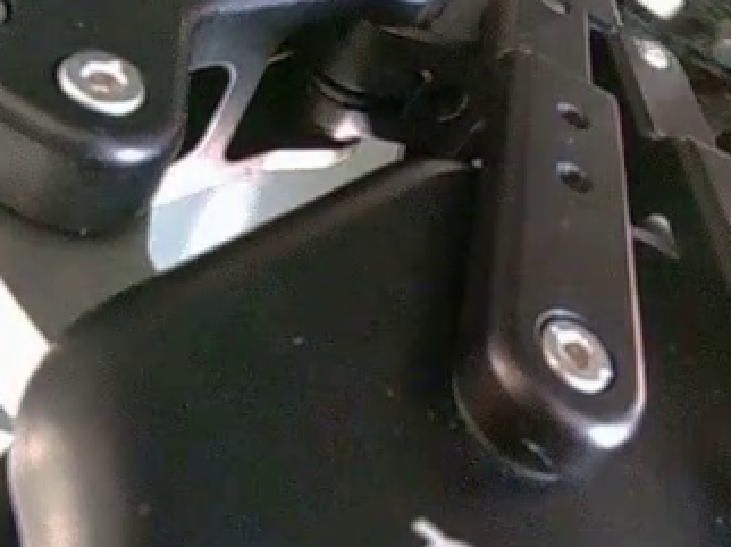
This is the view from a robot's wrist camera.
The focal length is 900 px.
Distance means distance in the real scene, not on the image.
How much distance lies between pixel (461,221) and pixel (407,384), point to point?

0.9 in

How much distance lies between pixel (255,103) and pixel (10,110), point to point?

2.1 in

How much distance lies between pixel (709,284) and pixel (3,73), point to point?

2.9 in

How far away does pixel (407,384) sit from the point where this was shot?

2.9 in

